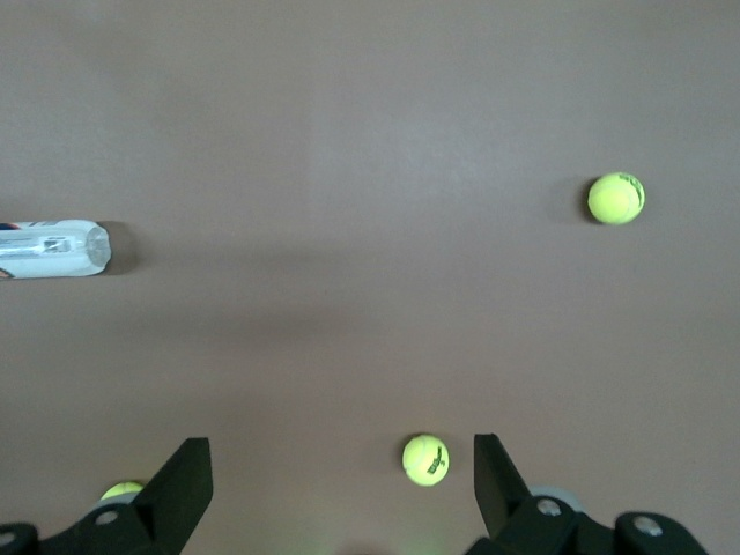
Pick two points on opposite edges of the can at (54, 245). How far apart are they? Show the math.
Physical span ≈ 7.1 cm
Endpoints: (54, 221), (56, 277)
Span in the image = √((56 − 54)² + (277 − 221)²) = 56 px
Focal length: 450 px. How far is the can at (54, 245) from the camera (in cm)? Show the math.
Depth = focal length × physical span / span in the image = 450 × 7.1 / 56 = 57.1 cm
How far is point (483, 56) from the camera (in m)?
0.588
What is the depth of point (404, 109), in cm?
60.0
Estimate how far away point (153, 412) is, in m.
0.679
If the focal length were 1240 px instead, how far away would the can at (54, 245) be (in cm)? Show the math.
Depth = focal length × physical span / span in the image = 1240 × 7.1 / 56 = 157.2 cm
